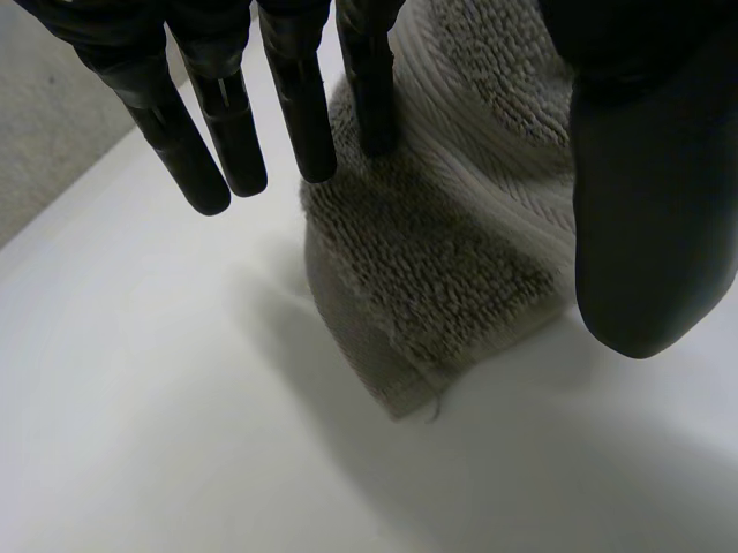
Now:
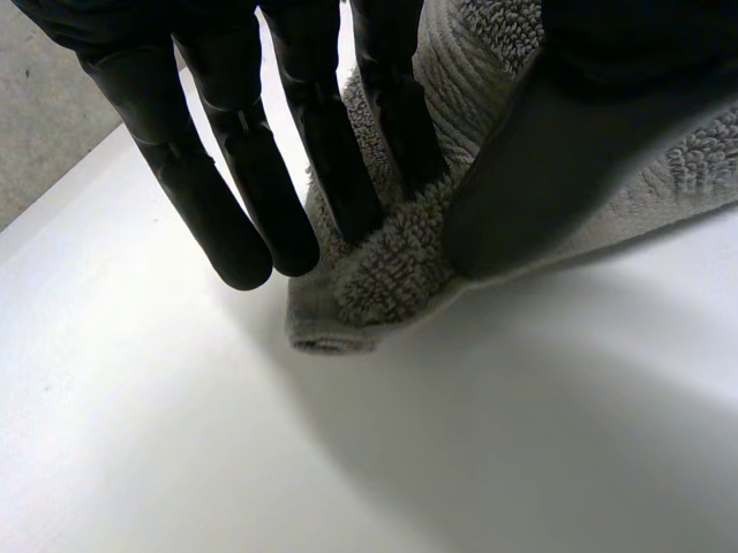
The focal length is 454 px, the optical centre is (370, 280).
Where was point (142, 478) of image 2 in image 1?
[165, 429]
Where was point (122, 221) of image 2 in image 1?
[142, 220]
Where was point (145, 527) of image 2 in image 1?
[169, 464]
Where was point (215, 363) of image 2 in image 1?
[223, 340]
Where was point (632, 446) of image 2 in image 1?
[537, 399]
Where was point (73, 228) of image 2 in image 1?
[96, 225]
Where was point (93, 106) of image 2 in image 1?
[111, 110]
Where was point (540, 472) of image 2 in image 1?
[468, 419]
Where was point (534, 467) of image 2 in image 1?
[464, 415]
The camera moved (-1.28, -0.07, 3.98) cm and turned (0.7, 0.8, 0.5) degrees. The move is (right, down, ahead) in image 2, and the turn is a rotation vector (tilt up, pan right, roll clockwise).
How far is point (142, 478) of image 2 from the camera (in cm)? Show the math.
Same point in image 1: (165, 429)
Lens distortion: small
Corrected for the turn = (165, 429) rotated by (-0.7, -0.8, -0.5) degrees = (158, 438)
Disparity in y = 438 − 478 = -40 px
Pixels from centre = 438 − 280 = 158 px
Depth = (focal length × move down − pixels from centre × move ahead) ÷ disparity = (454 × (-0.07) − 158 × 3.98) ÷ (-40) = (-31.78 − 628.84) ÷ (-40) = -660.62 ÷ (-40) = 16.5 cm
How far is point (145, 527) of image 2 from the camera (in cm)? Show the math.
Same point in image 1: (169, 464)
Lens distortion: small
Corrected for the turn = (169, 464) rotated by (-0.7, -0.8, -0.5) degrees = (162, 473)
Disparity in y = 473 − 527 = -54 px
Pixels from centre = 473 − 280 = 193 px
Depth = (focal length × move down − pixels from centre × move ahead) ÷ disparity = (454 × (-0.07) − 193 × 3.98) ÷ (-54) = (-31.78 − 768.14) ÷ (-54) = -799.92 ÷ (-54) = 14.8 cm
